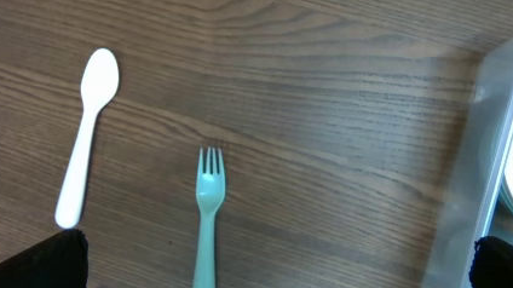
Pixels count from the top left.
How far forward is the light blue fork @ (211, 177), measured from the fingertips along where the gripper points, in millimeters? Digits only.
208

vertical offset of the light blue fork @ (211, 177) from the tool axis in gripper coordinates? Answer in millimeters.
down by 127

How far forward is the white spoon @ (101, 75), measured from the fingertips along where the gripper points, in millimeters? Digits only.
255

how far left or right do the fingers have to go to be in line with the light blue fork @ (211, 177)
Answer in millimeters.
left by 62

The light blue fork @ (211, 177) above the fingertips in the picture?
yes

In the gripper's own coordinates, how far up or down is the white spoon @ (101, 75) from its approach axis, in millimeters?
down by 52

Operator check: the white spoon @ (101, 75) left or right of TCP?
left

